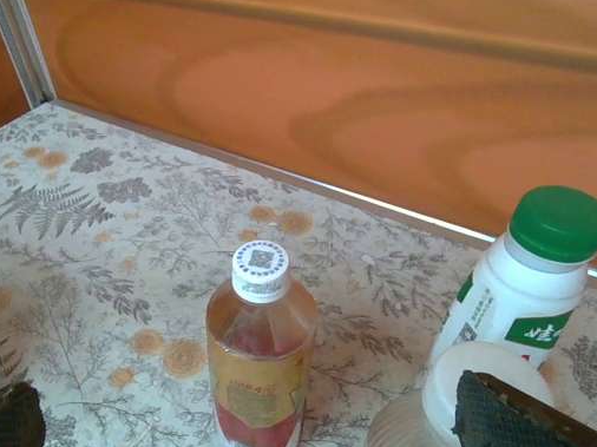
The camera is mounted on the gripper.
[request] How far ahead, along the approach direction, is the white bottle @ (507,301) from the gripper fingers? Use a full sentence.
[reply] The white bottle @ (507,301) lies ahead of the gripper tips, along the gripper axis, by 0.132 meters.
[request] How far in the gripper's pointing direction does the dark green cap @ (559,221) lie beyond the fingertips? Use a full sentence.
[reply] Along the tool axis, the dark green cap @ (559,221) sits beyond the tool tip by 0.127 meters.
[request] left or right of the gripper, the dark green cap @ (559,221)? Use a full sentence.
[reply] To grasp the dark green cap @ (559,221), the jaws have to slide right.
[request] What's the camera depth reading for the amber bottle @ (260,372)? Use a full sentence.
[reply] The distance from the camera to the amber bottle @ (260,372) is 0.249 meters.
[request] Relative to where the hand is now, is the white bottle @ (507,301) left or right? Tell me briefly.
[reply] The white bottle @ (507,301) is positioned to the gripper's right.
[request] whats the distance gripper tips -> the white cap @ (261,270)
Tell me briefly.
[reply] Distance from the fingertips to the white cap @ (261,270): 0.133 meters.
